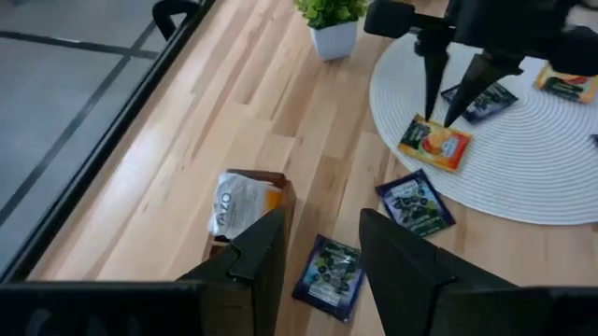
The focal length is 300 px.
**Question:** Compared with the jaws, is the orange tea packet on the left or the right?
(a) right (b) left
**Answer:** (a)

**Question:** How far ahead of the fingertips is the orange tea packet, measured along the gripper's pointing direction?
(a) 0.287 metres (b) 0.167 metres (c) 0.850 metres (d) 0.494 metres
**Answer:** (a)

